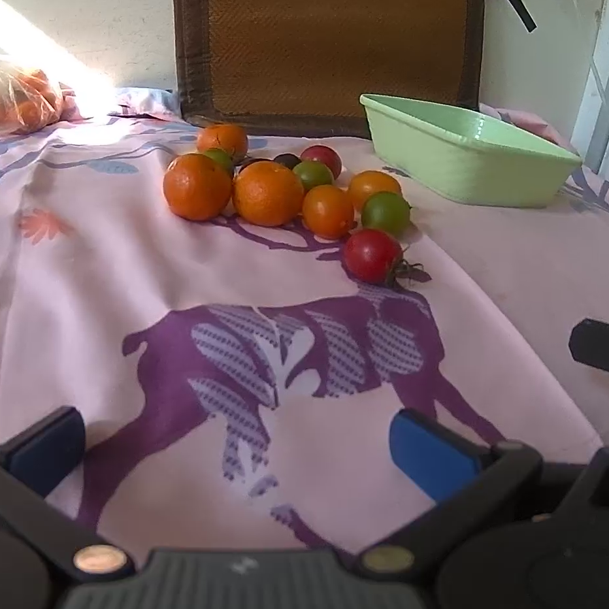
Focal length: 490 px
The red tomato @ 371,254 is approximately 27 mm in width.
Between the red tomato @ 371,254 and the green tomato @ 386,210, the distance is 55 mm.
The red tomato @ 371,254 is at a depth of 225 mm.
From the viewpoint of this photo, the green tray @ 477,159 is 311 mm away.
